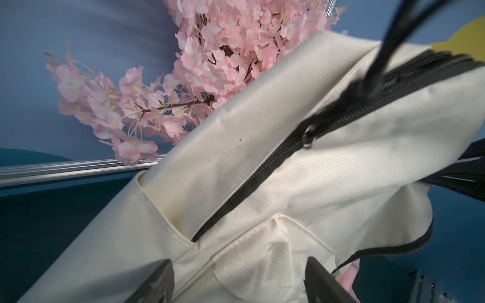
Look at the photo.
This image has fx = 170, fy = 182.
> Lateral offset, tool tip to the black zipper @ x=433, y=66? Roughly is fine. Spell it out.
ninety millimetres to the right
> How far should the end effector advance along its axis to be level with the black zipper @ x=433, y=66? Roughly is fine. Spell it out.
twenty-seven millimetres
